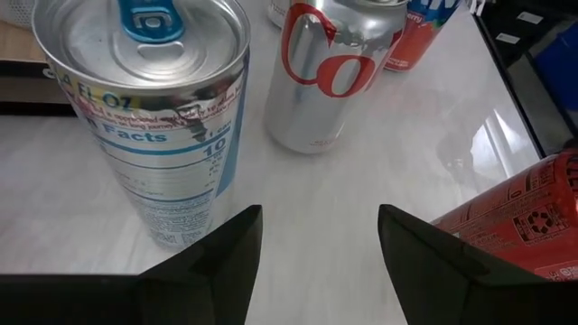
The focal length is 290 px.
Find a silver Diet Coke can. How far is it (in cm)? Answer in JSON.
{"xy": [341, 32], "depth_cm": 13.7}
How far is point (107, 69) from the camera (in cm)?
6.8
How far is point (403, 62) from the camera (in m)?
0.30
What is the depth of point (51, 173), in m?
0.18
